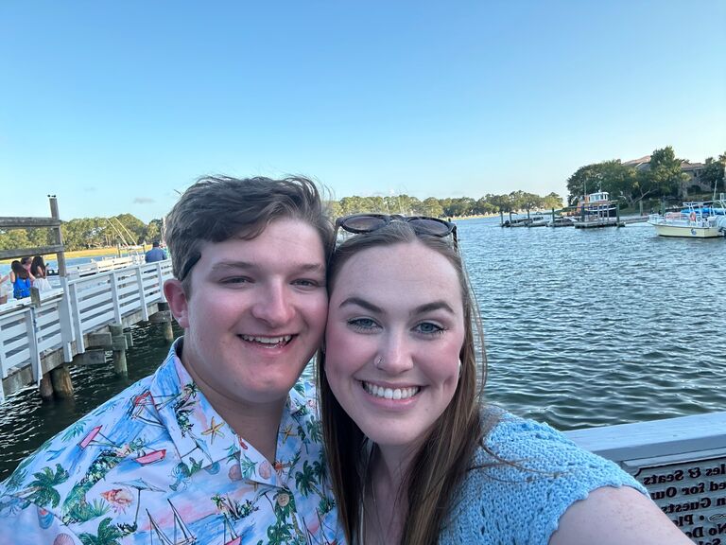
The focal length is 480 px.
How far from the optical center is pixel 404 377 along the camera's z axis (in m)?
1.64

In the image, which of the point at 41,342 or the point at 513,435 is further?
the point at 41,342

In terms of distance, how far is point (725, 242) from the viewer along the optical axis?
136 feet

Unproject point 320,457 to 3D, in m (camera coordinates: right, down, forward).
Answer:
(-0.18, 0.80, 2.06)

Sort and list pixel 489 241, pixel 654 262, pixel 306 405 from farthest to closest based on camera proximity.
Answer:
pixel 489 241 → pixel 654 262 → pixel 306 405

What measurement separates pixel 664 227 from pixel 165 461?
5845 cm

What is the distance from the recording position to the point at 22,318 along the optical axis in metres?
9.12

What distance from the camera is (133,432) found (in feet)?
5.14

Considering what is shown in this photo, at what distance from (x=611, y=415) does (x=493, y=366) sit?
134 inches

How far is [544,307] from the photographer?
2009 cm

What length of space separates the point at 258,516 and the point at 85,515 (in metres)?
0.52

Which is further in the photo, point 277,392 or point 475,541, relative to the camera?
point 277,392

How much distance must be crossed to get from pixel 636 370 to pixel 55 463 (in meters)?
13.0

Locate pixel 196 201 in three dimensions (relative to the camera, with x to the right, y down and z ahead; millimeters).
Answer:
(-646, -276, 1847)

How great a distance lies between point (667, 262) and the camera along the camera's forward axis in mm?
31766

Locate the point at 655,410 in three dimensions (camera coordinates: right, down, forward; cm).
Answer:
(590, 277, 962)

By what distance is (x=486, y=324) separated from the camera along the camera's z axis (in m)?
17.2

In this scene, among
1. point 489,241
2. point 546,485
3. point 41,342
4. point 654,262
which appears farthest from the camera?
point 489,241

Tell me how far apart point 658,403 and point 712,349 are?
4672 mm

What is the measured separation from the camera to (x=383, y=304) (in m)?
1.66

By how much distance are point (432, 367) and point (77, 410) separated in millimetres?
11191

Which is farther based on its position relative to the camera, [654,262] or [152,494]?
[654,262]

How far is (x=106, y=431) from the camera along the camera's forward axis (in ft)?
5.09
